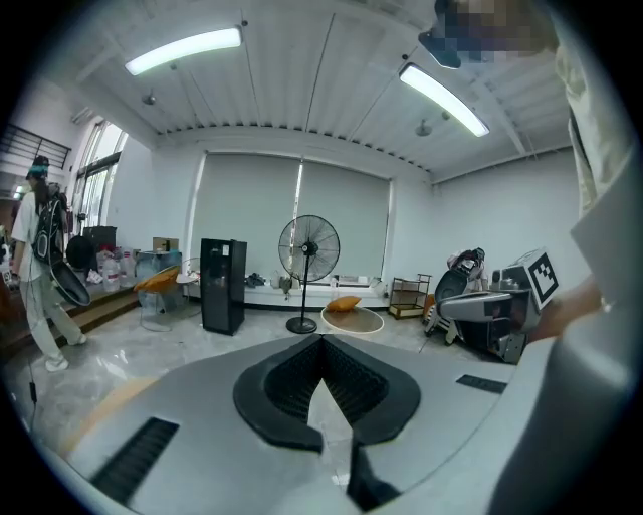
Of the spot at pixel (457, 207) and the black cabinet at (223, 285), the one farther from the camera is the spot at pixel (457, 207).
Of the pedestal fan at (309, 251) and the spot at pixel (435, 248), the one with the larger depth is the spot at pixel (435, 248).
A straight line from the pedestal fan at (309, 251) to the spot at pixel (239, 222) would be 1.46 meters long.
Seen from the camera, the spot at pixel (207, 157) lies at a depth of 2.11 meters.
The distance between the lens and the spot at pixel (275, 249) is 2.51 meters.
